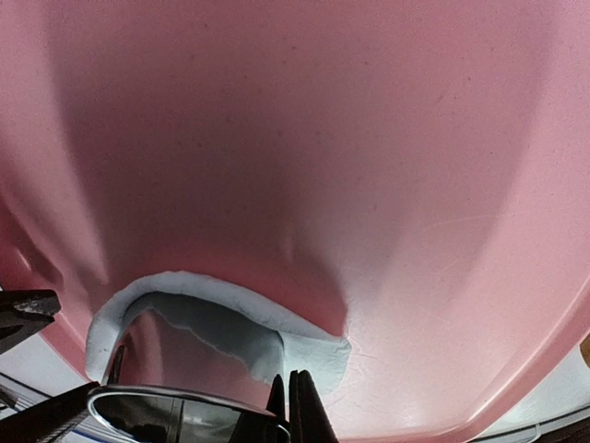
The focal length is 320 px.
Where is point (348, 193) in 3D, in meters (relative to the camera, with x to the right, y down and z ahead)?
(0.011, -0.006, 0.060)

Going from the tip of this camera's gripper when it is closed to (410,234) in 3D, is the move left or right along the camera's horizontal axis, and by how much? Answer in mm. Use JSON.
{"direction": "right", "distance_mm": 24}

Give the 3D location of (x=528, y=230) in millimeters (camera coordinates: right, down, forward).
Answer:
(59, 2, 62)

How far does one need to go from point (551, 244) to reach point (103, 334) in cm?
13.7

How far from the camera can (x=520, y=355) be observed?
0.097m

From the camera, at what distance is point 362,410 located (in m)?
0.125

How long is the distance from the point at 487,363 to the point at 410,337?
1.82 inches

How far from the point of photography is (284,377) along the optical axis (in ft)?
0.297

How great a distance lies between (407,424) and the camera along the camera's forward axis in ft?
0.459

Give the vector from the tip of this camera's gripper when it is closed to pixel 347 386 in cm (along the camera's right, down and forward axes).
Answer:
(2.0, 1.1, 1.5)

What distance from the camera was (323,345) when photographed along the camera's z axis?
0.091 meters

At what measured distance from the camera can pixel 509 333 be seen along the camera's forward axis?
0.087 meters

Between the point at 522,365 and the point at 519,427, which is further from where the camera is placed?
the point at 519,427

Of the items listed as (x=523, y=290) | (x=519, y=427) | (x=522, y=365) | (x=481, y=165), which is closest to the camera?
(x=481, y=165)

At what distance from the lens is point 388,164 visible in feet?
0.183

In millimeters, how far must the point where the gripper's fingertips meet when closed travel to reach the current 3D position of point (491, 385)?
97

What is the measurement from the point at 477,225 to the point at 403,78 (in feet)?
0.123

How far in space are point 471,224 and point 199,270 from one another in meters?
0.065

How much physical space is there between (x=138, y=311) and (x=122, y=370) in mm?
18

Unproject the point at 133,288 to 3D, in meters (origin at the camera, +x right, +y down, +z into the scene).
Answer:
(-0.045, 0.019, 0.084)

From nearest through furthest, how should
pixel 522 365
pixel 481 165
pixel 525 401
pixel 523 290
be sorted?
pixel 481 165 → pixel 523 290 → pixel 522 365 → pixel 525 401

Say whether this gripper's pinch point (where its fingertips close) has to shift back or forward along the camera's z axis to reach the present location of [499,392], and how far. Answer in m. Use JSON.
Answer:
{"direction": "forward", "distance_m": 0.027}

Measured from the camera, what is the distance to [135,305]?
0.086 metres

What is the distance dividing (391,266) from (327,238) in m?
0.017

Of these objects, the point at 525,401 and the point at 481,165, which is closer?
the point at 481,165

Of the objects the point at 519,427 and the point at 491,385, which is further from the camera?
the point at 519,427

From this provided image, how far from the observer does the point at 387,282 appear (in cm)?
7.4
